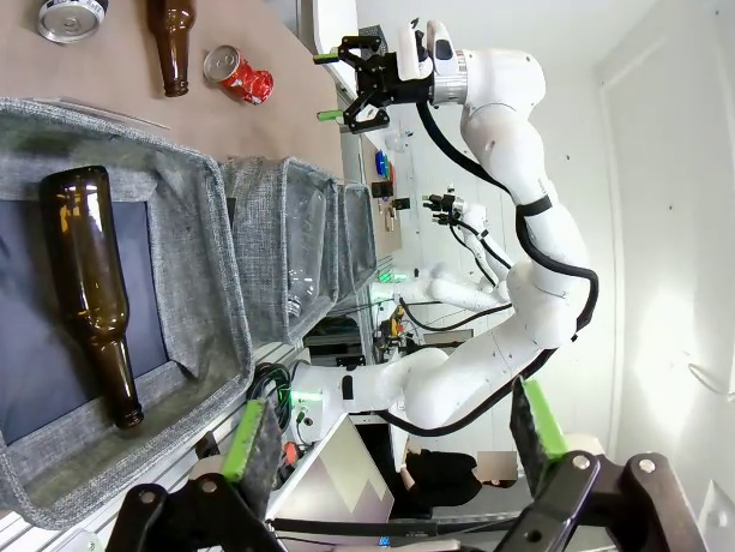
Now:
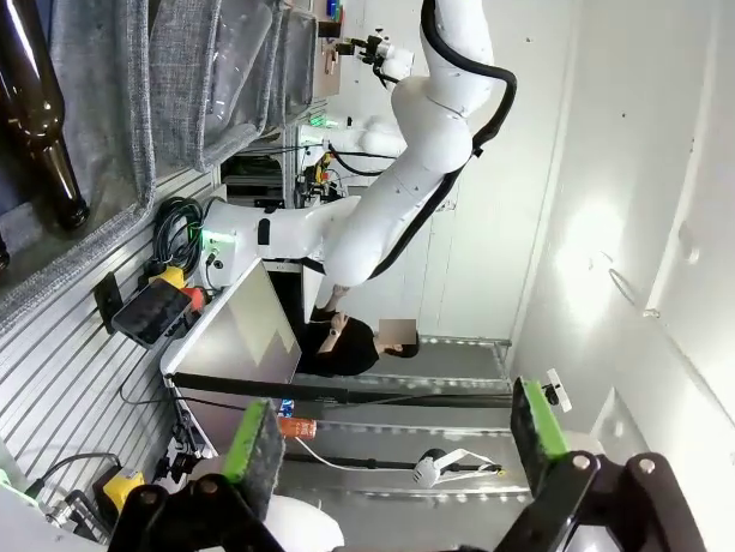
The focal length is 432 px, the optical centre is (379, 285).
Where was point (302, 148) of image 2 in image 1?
[375, 304]
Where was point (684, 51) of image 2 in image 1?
[707, 124]
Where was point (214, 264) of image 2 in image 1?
[304, 421]
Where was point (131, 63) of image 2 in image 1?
[221, 261]
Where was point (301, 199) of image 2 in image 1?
[380, 353]
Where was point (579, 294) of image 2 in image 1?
[665, 396]
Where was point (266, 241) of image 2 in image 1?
[351, 396]
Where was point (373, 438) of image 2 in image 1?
out of view
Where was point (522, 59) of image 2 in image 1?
[566, 176]
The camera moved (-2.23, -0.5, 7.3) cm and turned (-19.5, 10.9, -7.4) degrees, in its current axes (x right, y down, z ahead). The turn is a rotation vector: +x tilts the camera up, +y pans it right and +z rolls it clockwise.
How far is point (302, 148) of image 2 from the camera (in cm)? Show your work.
Match in image 1: (375, 304)
Lens distortion: small
Without the rotation = (375, 304) rotated by (19.5, -10.9, 7.4) degrees = (296, 145)
Disparity in x = 296 - 302 = -6 px, too small to triangulate
Depth ~ 200.6 cm
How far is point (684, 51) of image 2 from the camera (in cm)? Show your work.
Match in image 1: (707, 124)
Lens distortion: too large to triangulate
Depth ~ 167.8 cm
